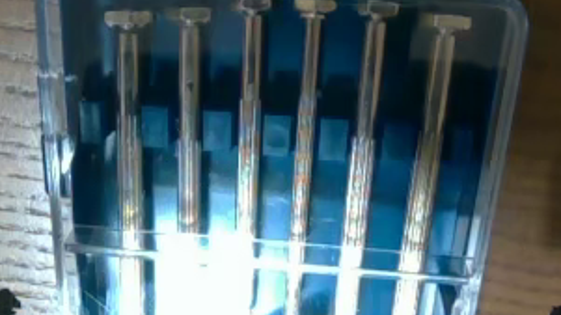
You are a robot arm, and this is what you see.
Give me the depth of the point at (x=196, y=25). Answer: 9.2 centimeters
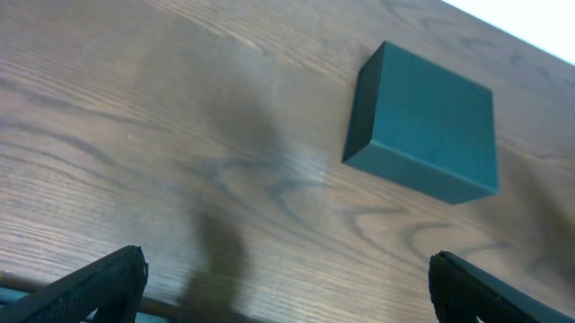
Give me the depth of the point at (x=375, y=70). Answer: 42.2 centimeters
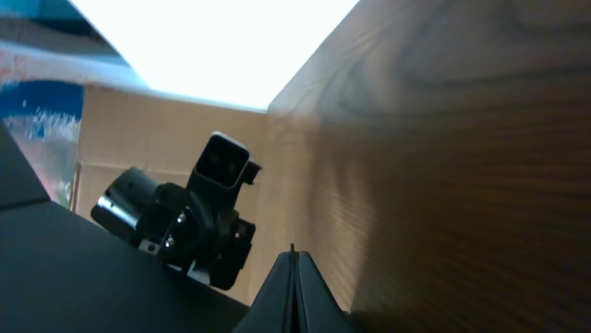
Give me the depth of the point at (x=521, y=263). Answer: 12.3 centimeters
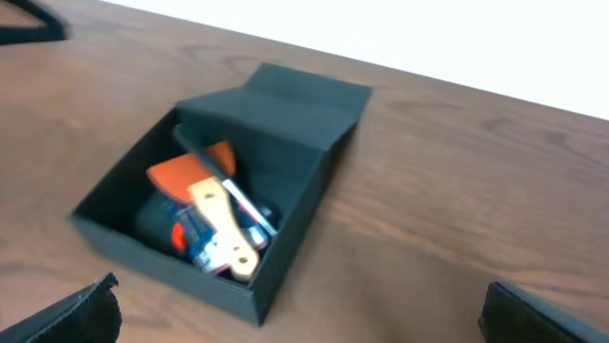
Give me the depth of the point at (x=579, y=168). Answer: 50.9 centimeters
